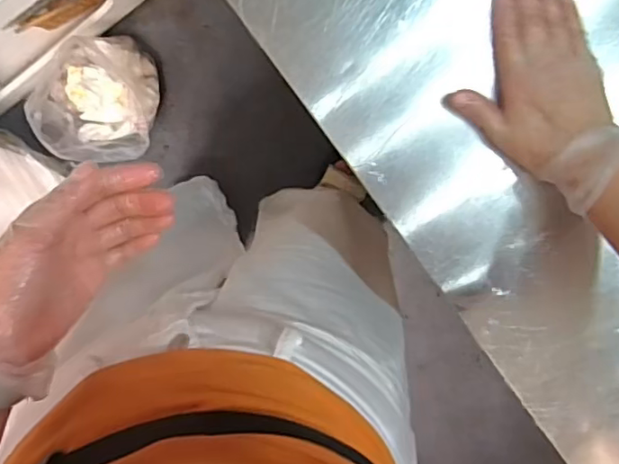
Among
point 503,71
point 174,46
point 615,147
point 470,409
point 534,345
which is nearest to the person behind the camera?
point 615,147

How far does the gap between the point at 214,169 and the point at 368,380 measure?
38.16 inches

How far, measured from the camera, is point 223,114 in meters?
1.32

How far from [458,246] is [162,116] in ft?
3.27

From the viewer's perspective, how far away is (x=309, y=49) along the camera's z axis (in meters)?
0.46

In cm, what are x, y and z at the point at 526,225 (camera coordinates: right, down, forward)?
(17.7, -0.6, 46.8)

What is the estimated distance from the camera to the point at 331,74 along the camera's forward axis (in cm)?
45.9

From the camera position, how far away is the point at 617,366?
1.639ft

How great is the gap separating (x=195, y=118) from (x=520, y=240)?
0.99 m

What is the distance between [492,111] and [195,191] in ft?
2.56

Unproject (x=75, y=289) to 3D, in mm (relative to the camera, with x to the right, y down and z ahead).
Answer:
(-144, 34, 361)

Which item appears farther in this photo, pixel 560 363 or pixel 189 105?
pixel 189 105

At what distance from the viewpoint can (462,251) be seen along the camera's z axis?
47.5 cm

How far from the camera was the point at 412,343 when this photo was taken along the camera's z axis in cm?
158.2

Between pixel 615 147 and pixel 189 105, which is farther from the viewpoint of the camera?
pixel 189 105

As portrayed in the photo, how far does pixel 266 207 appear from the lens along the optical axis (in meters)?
1.21

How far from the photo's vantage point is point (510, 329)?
49.3 centimetres

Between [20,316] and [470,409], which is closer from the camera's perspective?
[20,316]

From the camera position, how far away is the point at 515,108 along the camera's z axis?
1.396 feet

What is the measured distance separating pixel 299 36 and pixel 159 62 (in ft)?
2.99

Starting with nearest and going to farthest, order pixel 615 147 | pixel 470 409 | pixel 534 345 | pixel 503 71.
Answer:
pixel 615 147, pixel 503 71, pixel 534 345, pixel 470 409

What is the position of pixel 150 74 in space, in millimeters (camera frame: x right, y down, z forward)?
(-352, -351, 1264)

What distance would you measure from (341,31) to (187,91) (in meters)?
0.91
